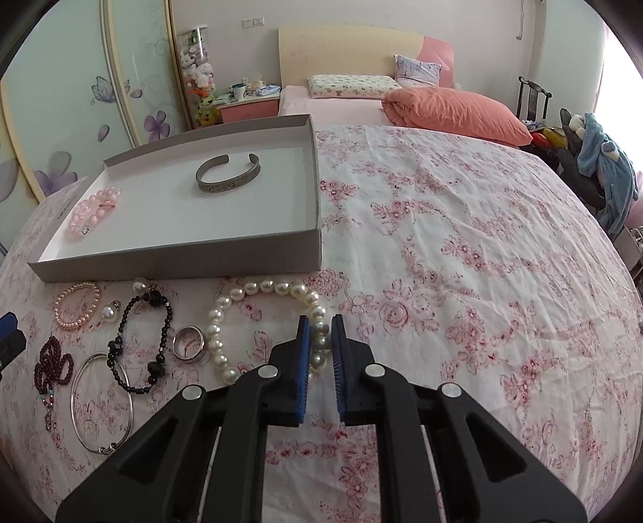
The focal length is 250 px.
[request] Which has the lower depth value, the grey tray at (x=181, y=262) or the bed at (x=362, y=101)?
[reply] The grey tray.
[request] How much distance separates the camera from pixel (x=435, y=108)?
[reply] 81.6 cm.
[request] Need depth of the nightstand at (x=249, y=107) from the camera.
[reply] 151.5 cm.
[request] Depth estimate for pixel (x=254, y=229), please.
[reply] 17.8 cm.
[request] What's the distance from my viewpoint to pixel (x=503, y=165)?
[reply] 26.8 cm.
